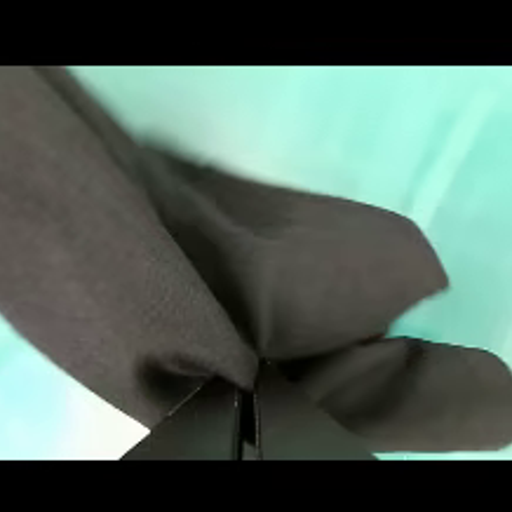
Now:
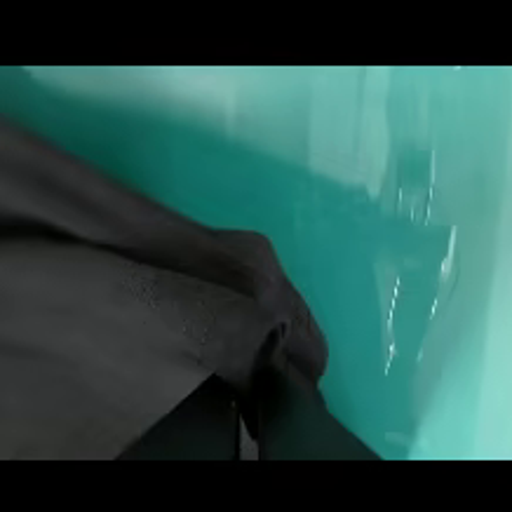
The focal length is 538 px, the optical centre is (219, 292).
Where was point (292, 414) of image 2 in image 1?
on the gripper
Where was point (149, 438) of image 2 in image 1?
on the gripper
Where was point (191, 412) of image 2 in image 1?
on the gripper
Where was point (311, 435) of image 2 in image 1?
on the gripper
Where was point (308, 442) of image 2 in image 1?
on the gripper
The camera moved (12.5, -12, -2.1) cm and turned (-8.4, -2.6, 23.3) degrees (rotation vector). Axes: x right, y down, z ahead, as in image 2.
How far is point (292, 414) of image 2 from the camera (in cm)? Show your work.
Same point in image 1: it moves with the camera, so can't triangulate
Estimated depth ≈ 12.2 cm
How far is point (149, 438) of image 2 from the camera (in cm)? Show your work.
Same point in image 1: it moves with the camera, so can't triangulate
Estimated depth ≈ 11.2 cm
